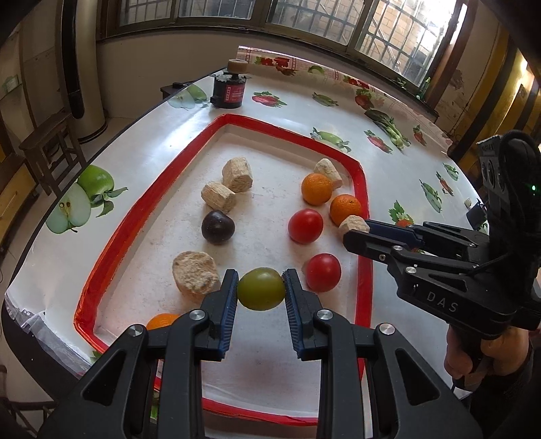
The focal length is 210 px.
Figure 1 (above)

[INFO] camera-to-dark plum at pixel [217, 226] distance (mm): 164
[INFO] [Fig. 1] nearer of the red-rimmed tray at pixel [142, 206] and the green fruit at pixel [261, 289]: green fruit
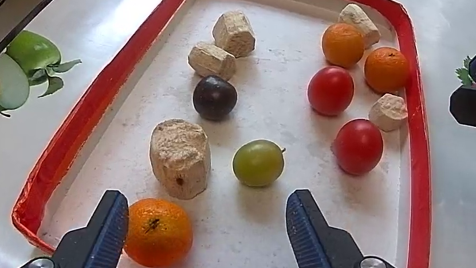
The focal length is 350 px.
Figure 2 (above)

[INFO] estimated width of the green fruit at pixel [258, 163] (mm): 28
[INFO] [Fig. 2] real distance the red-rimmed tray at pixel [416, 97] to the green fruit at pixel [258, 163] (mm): 130
